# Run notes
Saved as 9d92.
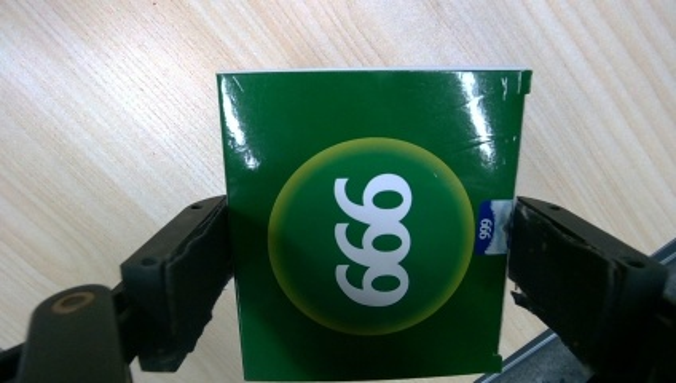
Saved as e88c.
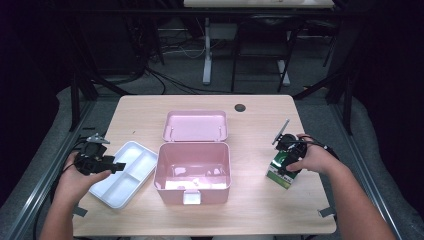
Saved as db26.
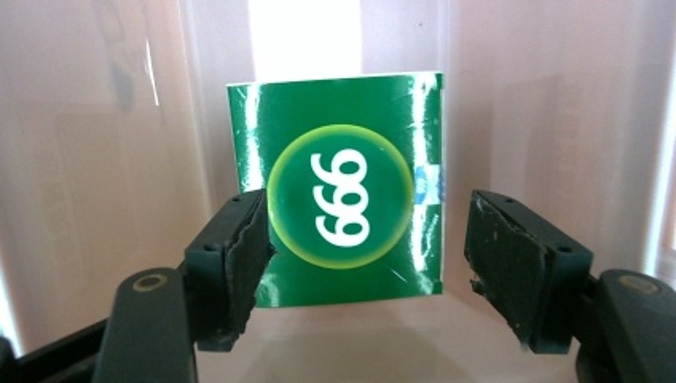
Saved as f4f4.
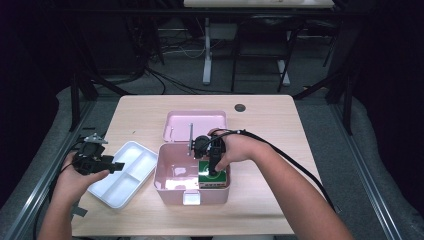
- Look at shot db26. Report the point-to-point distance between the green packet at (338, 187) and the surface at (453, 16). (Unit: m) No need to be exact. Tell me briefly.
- Roughly 0.12 m.
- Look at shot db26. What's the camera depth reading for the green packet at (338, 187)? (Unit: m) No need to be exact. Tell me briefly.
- Approximately 0.13 m.
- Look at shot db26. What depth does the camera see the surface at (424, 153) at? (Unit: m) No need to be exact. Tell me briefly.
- 0.13 m, roughly.
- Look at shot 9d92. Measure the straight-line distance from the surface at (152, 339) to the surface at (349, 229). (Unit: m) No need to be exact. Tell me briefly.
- 0.04 m or so.
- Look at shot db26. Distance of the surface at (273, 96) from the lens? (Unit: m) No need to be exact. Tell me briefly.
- Approximately 0.12 m.
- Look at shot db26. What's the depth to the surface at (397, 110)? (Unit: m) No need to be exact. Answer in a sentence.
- I'd estimate 0.12 m.
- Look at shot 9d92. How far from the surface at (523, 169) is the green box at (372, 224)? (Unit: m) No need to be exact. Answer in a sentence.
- My estimate is 0.12 m.
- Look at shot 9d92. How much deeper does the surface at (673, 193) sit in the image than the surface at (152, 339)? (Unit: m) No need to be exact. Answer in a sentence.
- That's about 0.11 m.
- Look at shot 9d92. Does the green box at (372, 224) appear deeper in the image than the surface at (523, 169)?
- no
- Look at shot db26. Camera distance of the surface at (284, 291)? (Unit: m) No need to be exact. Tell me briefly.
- Depth: 0.14 m.
